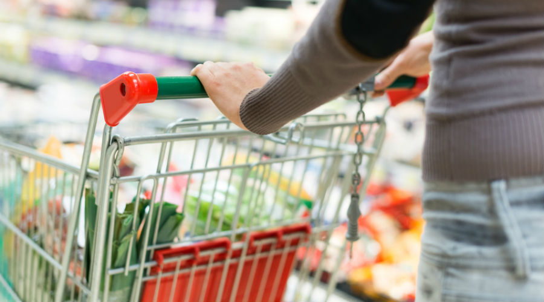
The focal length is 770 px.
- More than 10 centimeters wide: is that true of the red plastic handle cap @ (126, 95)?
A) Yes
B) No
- B
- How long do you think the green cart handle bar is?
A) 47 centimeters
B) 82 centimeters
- A
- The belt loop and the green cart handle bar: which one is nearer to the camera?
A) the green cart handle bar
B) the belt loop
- B
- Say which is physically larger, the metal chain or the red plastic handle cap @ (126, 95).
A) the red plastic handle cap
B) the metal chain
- B
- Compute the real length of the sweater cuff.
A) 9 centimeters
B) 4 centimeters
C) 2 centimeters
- A
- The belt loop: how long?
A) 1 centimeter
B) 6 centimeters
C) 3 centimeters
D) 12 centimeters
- D
